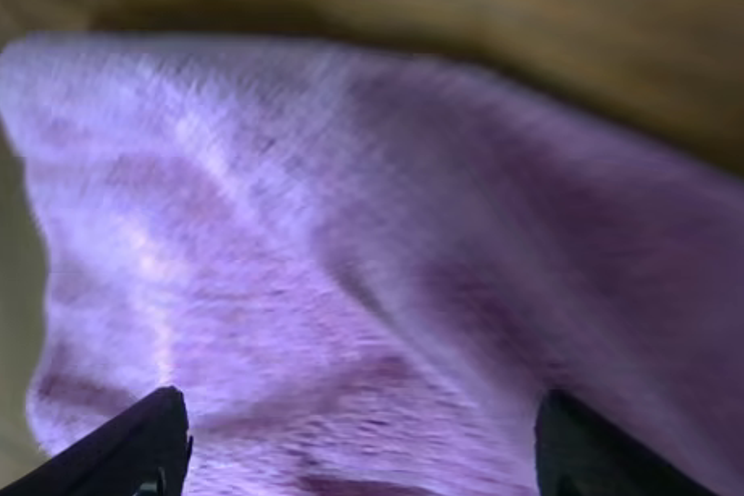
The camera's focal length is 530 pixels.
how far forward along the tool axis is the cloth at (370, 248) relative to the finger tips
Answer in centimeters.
About 6.5 cm
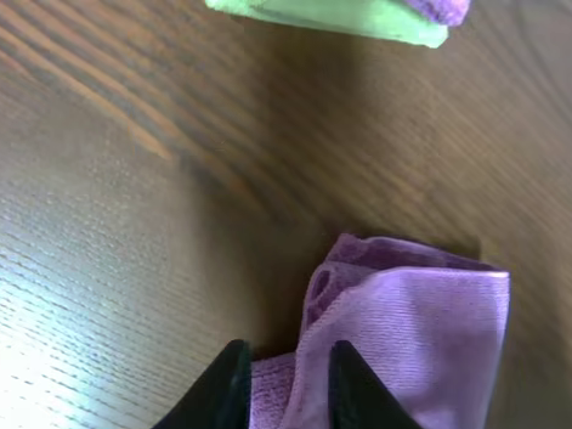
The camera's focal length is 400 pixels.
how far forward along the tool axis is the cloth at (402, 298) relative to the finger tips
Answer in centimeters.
About 10.4 cm
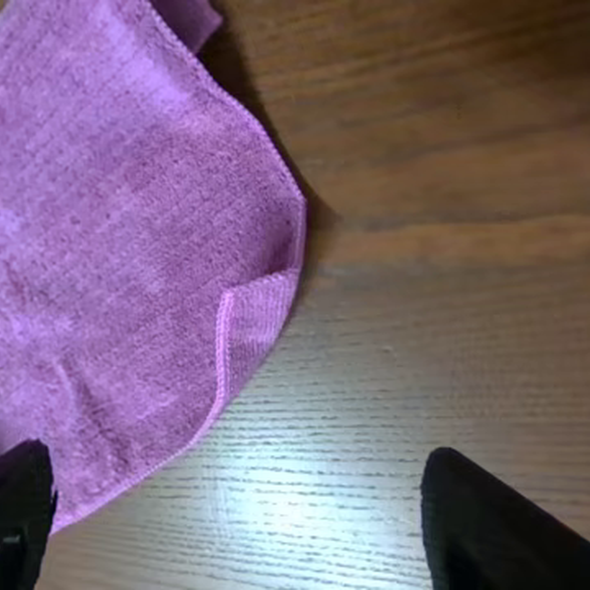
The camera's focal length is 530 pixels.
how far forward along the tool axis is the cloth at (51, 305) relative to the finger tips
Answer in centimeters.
About 16.9 cm
